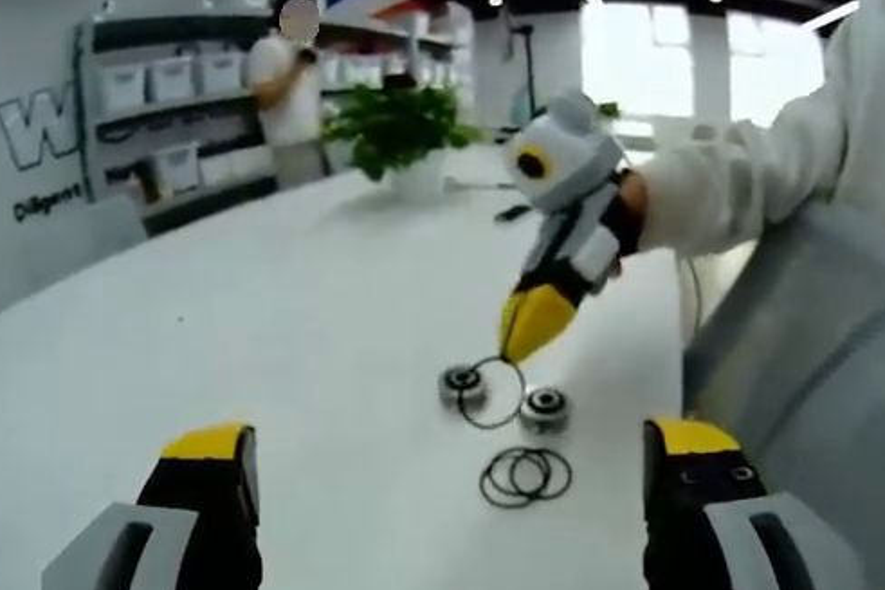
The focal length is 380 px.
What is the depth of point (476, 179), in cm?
116.9
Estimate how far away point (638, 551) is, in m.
0.154
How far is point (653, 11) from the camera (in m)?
3.913
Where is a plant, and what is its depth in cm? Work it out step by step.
Position in the image: (392, 127)
Opposite edges: (344, 142), (455, 100)
Size in pixels = sqrt((455 - 344)**2 + (142 - 100)**2) = 119 px
Actual size ~ 28.5 cm
Depth = focal length * actual size / size in pixels = 380 * 28.5 / 119 = 91.0 cm
